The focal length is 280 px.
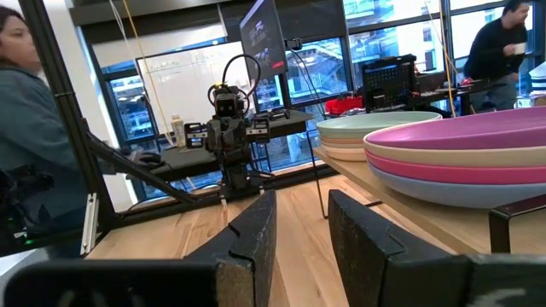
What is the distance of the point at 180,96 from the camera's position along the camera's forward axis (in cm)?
317.6

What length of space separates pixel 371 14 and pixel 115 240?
3.814 metres

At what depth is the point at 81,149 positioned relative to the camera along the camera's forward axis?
664mm

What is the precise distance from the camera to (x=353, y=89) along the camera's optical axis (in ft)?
11.747

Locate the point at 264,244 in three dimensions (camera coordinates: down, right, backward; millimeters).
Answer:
(22, -3, -67)

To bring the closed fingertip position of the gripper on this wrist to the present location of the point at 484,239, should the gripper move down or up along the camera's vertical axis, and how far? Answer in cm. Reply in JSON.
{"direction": "down", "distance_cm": 3.9}

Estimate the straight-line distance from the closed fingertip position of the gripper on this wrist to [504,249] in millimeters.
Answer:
132

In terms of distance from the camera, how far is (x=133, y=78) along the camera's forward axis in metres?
3.153

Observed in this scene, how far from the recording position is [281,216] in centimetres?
61.5

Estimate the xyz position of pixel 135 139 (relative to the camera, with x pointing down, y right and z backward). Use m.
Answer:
(-0.170, -1.688, -3.251)

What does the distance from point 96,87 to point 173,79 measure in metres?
0.829

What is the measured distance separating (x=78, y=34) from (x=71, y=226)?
2.953 metres

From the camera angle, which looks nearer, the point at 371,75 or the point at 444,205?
the point at 444,205

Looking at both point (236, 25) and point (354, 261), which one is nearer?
point (354, 261)

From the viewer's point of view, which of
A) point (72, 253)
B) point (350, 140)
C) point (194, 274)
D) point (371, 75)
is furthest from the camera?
point (371, 75)

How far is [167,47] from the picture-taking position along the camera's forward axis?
319.8cm

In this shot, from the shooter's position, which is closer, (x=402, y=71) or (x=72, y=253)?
(x=72, y=253)

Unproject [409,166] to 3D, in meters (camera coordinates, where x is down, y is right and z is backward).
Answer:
(0.010, 0.098, -0.206)

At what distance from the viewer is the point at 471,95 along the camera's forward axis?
2.703m

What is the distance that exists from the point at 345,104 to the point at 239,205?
259.4cm

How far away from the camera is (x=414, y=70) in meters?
2.493

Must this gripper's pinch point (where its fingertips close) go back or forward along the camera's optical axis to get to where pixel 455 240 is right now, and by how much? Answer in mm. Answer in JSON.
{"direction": "forward", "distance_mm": 80}

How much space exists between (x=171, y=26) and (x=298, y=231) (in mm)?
3354

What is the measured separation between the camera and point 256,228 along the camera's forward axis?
0.072m

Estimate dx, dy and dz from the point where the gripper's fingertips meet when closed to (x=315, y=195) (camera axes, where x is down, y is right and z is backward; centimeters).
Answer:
(8.6, 8.2, -57.9)

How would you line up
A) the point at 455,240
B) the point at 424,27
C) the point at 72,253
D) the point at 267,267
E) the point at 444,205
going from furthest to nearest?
1. the point at 424,27
2. the point at 72,253
3. the point at 444,205
4. the point at 455,240
5. the point at 267,267

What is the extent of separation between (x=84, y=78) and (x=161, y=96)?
0.734 m
